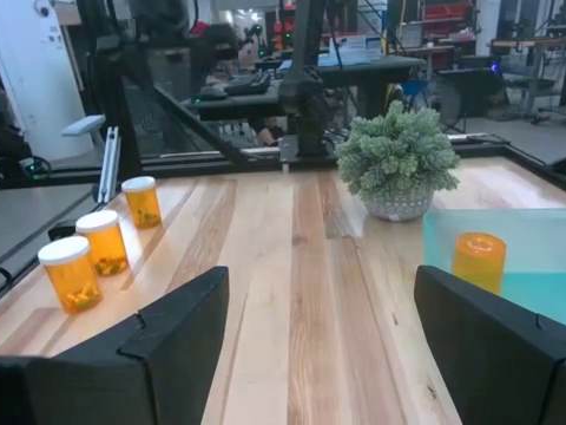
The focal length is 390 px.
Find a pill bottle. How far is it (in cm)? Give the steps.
Position in the image: (64, 254)
Edge pixels: (59, 239), (83, 310)
Size in the image = √((83 - 59)² + (310 - 239)²) = 75 px
Actual size ≈ 7.3 cm
Distance from the camera = focal length · actual size / size in the image = 390 · 7.3 / 75 = 38.0 cm
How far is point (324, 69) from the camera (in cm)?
113.1
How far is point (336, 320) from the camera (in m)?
0.347
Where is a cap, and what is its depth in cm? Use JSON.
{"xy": [139, 183], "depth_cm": 55.3}
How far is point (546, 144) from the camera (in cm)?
310.4
